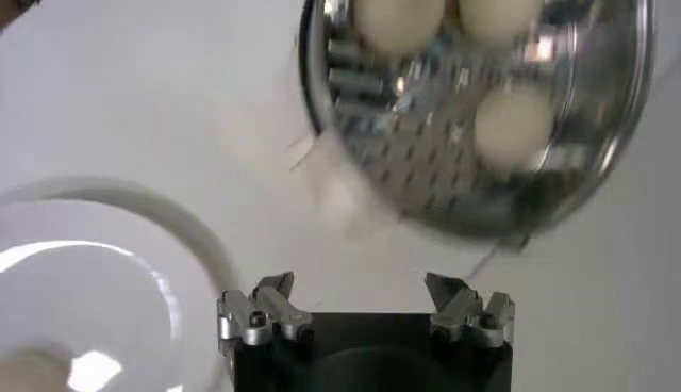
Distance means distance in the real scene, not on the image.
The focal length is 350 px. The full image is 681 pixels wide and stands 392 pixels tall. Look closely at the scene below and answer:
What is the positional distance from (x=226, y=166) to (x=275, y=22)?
0.18 metres

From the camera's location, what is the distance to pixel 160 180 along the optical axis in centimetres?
40.4

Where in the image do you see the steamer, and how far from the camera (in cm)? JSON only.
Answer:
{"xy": [627, 117], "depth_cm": 29.9}

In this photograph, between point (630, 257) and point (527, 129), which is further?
point (630, 257)

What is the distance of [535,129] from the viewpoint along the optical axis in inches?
12.00

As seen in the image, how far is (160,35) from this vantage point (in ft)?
1.25

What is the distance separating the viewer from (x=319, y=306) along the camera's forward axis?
1.584ft

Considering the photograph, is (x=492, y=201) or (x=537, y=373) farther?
(x=537, y=373)

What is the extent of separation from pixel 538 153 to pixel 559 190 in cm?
4.6

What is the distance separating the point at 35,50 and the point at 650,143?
879 millimetres

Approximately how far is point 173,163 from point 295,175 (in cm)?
14.3

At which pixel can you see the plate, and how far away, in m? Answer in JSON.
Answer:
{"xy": [128, 245], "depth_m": 0.395}

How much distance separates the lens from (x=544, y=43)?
0.35 m

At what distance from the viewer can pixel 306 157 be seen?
17.57 inches

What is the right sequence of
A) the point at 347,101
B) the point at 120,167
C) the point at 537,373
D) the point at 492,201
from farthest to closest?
the point at 537,373, the point at 120,167, the point at 492,201, the point at 347,101

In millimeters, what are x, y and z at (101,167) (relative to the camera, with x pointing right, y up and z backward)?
(-270, 33, -385)

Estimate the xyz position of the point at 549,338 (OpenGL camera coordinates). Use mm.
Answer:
(355, -243, -598)

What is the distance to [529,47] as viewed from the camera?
34.4 centimetres

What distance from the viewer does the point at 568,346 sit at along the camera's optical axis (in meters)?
0.61
